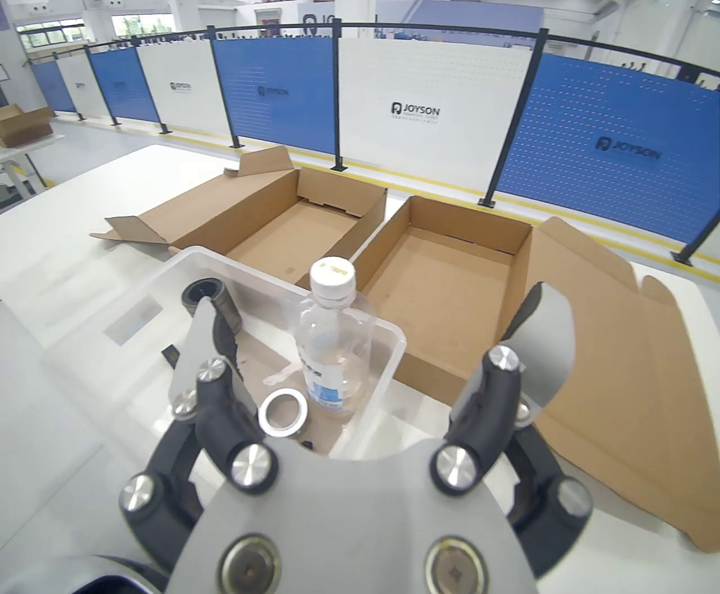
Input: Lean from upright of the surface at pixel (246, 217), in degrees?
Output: 11°
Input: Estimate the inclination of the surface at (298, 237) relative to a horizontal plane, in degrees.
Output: 1°
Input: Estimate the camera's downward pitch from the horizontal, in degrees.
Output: 48°
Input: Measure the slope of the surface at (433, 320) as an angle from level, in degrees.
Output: 1°
